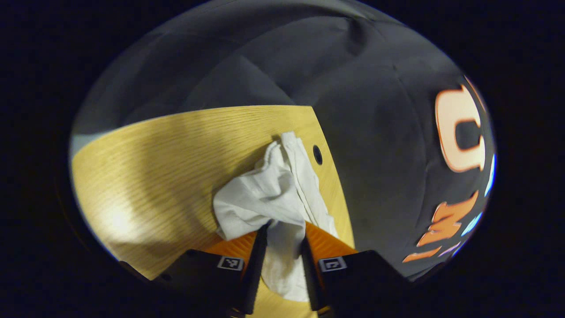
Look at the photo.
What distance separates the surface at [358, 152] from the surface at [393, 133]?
125 mm

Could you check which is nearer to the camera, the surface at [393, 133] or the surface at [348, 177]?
The surface at [393, 133]

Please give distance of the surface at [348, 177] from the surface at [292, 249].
373 mm

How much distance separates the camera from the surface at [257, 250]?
79 mm

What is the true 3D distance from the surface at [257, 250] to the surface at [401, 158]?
404 mm

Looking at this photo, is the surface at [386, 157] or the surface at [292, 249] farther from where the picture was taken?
The surface at [386, 157]

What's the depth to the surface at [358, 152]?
360 mm

